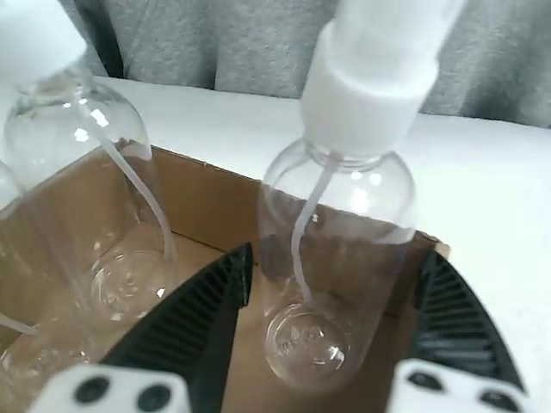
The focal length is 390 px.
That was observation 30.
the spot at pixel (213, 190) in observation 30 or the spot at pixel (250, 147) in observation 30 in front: the spot at pixel (213, 190) in observation 30
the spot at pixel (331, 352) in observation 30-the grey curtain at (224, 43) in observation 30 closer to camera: the spot at pixel (331, 352) in observation 30
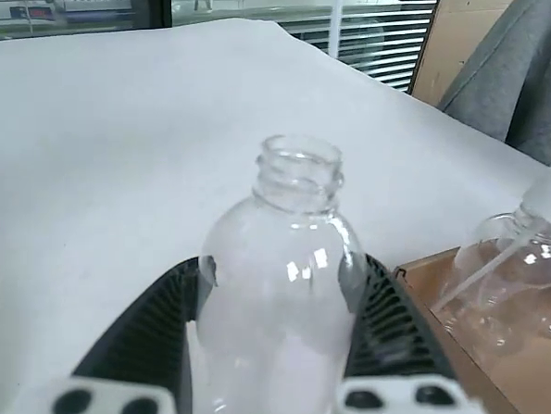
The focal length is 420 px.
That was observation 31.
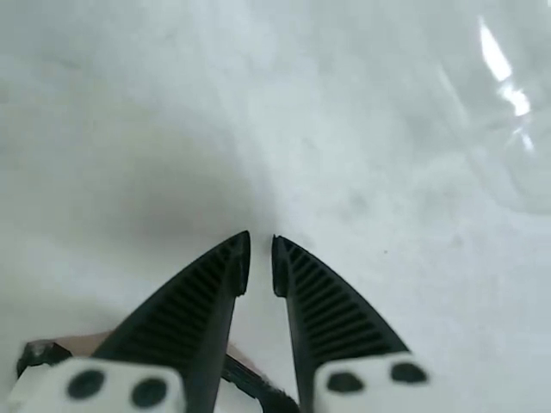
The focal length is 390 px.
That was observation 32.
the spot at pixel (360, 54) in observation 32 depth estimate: 5 inches
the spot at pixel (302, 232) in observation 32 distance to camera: 6 inches
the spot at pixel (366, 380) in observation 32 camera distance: 3 inches
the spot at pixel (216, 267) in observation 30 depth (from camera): 5 inches
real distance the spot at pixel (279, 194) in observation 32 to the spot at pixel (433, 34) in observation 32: 3 inches
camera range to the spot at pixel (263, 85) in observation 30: 13 inches
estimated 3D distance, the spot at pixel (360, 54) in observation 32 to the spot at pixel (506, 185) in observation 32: 3 inches
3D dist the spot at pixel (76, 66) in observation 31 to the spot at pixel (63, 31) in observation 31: 9 inches
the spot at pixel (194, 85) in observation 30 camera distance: 14 inches
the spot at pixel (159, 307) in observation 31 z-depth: 4 inches
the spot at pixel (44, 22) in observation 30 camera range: 4 inches
